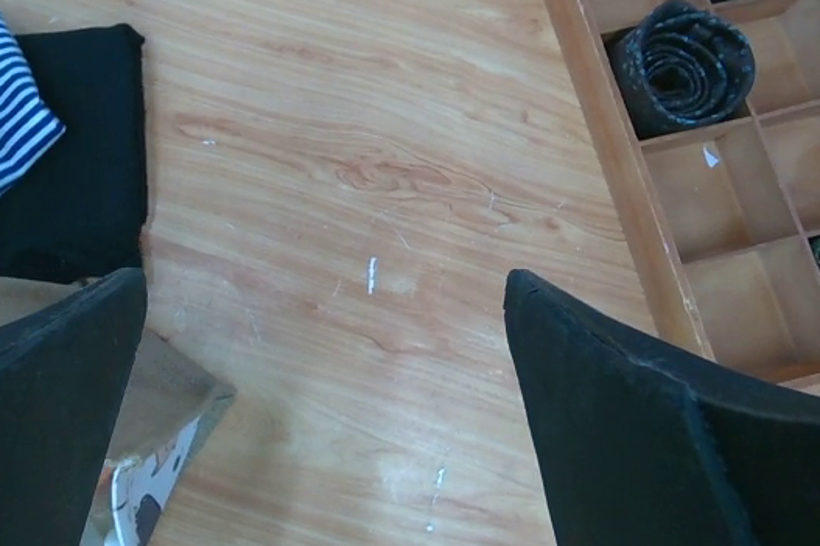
Prompt: How far from the tips of my gripper is the wooden tray at <724, 203>? No need to be exact.
Response: 16in

